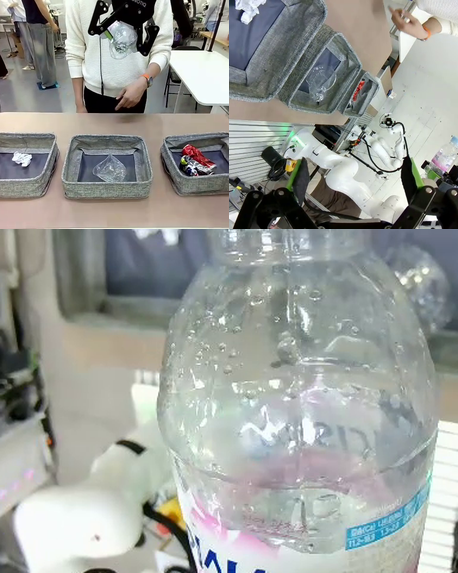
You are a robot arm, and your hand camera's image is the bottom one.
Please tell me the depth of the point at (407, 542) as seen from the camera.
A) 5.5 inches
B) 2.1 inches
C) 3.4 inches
C) 3.4 inches
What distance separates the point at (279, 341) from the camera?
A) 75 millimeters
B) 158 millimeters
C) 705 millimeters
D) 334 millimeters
A) 75 millimeters
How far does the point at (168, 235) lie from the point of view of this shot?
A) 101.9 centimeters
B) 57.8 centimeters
B) 57.8 centimeters
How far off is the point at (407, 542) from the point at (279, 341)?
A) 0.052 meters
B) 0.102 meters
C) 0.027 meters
A) 0.052 meters
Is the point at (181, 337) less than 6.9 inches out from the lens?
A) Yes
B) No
A) Yes
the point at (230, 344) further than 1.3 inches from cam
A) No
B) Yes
B) Yes
